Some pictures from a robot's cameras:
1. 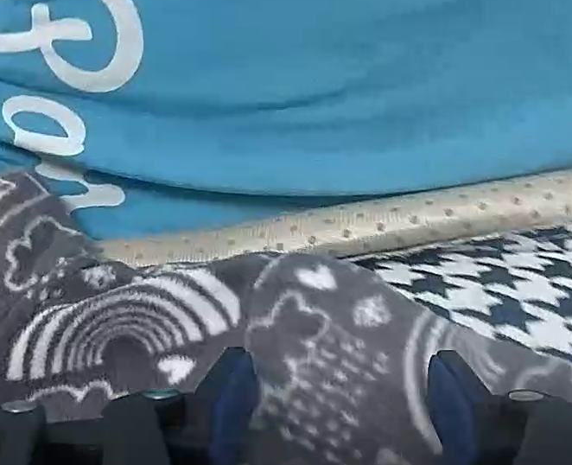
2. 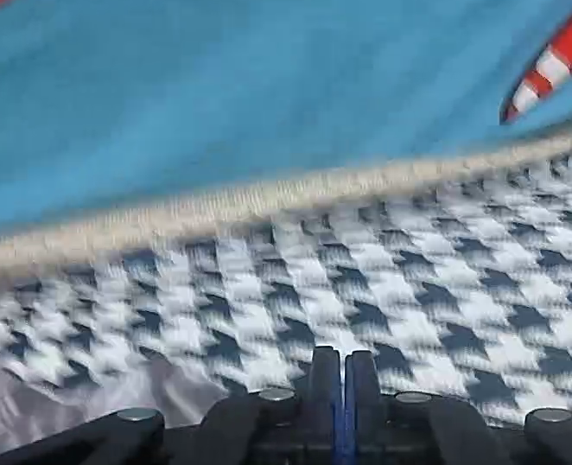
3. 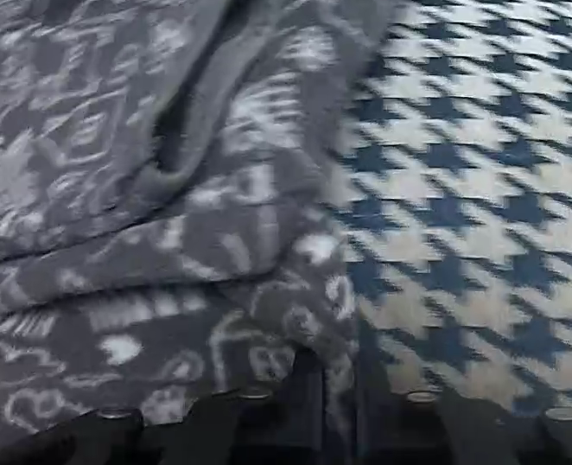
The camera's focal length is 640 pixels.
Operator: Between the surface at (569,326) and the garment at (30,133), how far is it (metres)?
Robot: 0.189 metres
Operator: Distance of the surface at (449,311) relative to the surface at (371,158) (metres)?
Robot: 0.060 metres
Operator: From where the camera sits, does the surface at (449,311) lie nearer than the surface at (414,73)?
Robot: yes
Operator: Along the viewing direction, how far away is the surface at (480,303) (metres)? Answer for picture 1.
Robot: 0.204 metres
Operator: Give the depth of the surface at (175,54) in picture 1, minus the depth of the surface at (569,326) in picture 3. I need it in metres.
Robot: 0.073 metres
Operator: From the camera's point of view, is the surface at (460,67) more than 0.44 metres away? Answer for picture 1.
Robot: no
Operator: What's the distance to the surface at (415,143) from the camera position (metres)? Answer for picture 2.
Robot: 0.280 metres
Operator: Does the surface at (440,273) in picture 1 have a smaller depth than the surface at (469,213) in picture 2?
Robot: yes
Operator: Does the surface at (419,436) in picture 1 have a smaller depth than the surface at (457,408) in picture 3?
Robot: no
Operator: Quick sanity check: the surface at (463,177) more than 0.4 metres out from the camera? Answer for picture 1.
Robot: no
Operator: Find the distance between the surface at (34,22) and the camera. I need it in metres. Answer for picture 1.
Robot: 0.238 metres
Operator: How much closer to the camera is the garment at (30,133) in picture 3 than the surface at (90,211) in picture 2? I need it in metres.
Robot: 0.041 metres
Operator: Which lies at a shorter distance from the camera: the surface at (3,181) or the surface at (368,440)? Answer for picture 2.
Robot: the surface at (368,440)
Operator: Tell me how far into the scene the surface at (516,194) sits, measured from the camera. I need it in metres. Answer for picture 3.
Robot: 0.190 metres
